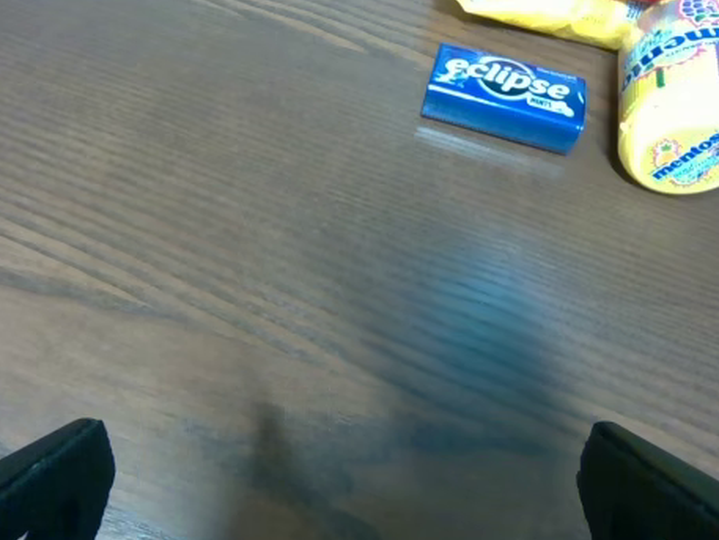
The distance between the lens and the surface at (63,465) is 8.0 cm.
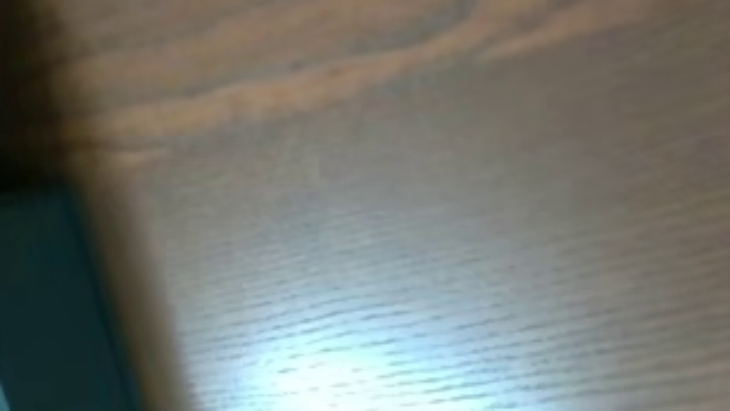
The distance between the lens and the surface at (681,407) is 30.7 cm.
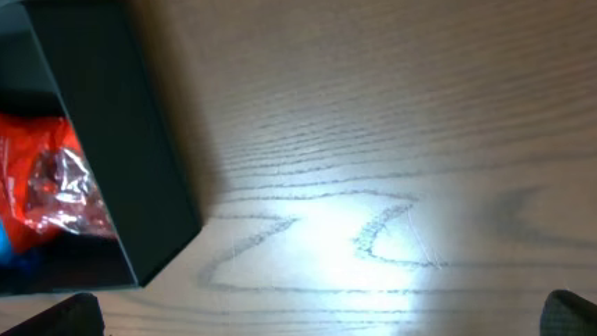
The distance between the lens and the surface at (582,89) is 24.5 cm.
